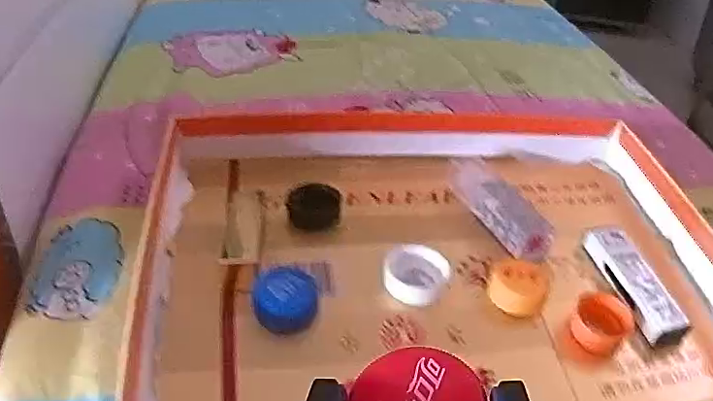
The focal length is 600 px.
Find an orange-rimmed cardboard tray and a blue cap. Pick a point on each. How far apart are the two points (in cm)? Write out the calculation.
Orange-rimmed cardboard tray: at (210, 389), depth ≈ 23.1 cm
Blue cap: at (285, 297), depth ≈ 25.4 cm
Gap across the image ≈ 4.7 cm
Depth gap = 25.4 - 23.1 = 2.3 cm
Straight-line distance = √(gap across the image² + depth gap²) = √(4.7² + 2.3²) = 5.2 cm
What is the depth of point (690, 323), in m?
0.30
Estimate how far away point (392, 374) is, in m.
0.12
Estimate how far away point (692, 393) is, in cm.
26.6
